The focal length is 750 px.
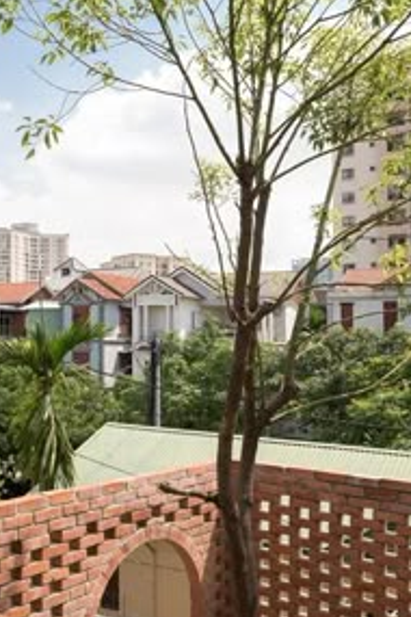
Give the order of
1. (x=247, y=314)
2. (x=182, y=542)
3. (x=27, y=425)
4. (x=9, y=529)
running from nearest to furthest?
1. (x=247, y=314)
2. (x=9, y=529)
3. (x=182, y=542)
4. (x=27, y=425)

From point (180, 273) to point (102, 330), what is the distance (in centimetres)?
2015

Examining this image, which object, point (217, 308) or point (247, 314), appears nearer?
point (247, 314)

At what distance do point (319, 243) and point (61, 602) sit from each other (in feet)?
8.39

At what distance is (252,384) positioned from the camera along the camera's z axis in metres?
3.52

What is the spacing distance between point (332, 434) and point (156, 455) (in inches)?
367

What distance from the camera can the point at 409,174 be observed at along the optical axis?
3724mm

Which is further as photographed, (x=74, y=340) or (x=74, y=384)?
(x=74, y=384)

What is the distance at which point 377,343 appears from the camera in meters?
20.0

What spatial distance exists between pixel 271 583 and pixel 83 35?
4104 millimetres

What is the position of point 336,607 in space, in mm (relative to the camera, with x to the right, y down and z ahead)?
(914, 2146, 5476)

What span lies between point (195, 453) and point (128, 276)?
73.0 ft

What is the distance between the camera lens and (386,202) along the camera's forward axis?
12.5ft

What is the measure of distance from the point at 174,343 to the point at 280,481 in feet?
53.3

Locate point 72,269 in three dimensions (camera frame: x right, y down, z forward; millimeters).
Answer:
(-6092, -1722, 33705)

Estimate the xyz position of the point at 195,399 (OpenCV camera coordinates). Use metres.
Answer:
(-0.32, 2.44, 20.05)

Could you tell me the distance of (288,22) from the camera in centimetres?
333

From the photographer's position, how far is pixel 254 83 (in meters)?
3.34

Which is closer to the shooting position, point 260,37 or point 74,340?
point 260,37

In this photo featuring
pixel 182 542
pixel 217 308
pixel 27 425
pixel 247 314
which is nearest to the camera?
pixel 247 314

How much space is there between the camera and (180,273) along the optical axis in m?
29.9

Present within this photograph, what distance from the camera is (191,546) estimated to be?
5515mm

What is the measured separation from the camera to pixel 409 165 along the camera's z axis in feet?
12.1
